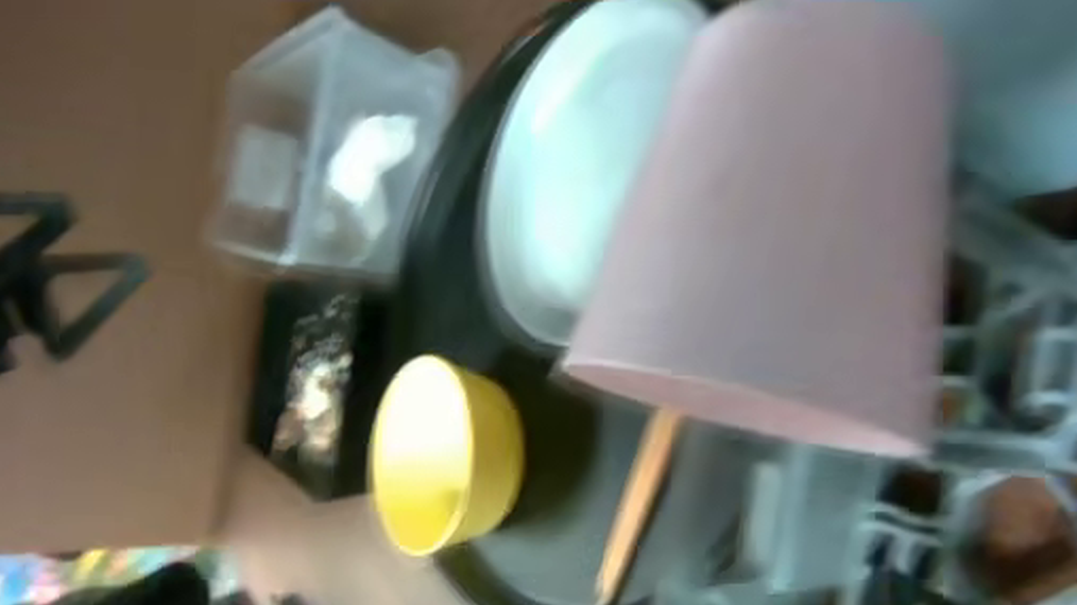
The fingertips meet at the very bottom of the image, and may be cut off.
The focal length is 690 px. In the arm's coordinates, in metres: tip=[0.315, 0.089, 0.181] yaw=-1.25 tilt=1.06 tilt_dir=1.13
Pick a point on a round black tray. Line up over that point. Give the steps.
Round black tray: pixel (523, 572)
Going straight down, the gripper lands at: (1021, 546)
Offset right in the image ~ -0.255 m
Offset up in the image ~ -0.028 m
Image right, in the arm's axes = (cos(yaw), sin(yaw)) = (cos(-1.25), sin(-1.25)) = (0.315, -0.949)
Image up, in the arm's axes = (-sin(yaw), cos(yaw)) = (0.949, 0.315)
Move = offset right * image right + offset up * image up = -0.255 * (0.315, -0.949) + (-0.028) * (0.949, 0.315) = (-0.107, 0.233) m
Goal = tip + move = (0.315, 0.089) + (-0.107, 0.233) = (0.208, 0.322) m
Length of the move = sqrt((-0.107)**2 + 0.233**2) = 0.256 m
Lined up before the move (within 0.02 m)? 0.256 >= 0.02, so no
